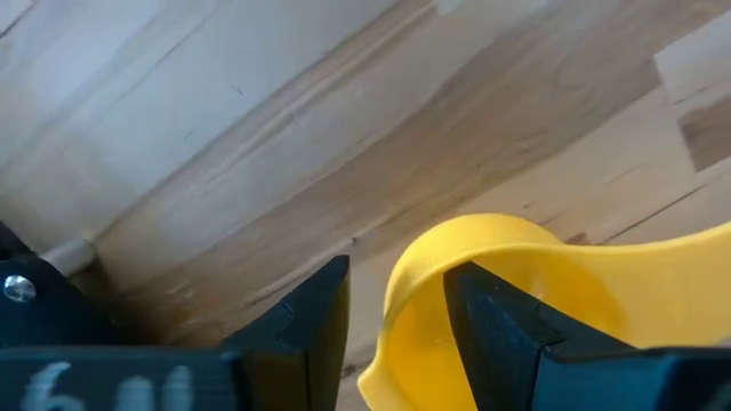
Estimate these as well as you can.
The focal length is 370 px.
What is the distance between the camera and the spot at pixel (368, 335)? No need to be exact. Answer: From the lens, the spot at pixel (368, 335) is about 0.15 meters away.
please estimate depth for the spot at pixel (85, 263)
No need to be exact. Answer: The camera is separated from the spot at pixel (85, 263) by 0.14 meters.
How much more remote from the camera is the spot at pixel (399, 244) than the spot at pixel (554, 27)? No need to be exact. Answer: The range offset of the spot at pixel (399, 244) beyond the spot at pixel (554, 27) is 0.03 meters.
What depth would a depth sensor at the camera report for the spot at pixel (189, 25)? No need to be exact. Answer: The spot at pixel (189, 25) lies at roughly 0.11 meters from the camera.
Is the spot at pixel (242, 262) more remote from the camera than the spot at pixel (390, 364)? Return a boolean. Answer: True
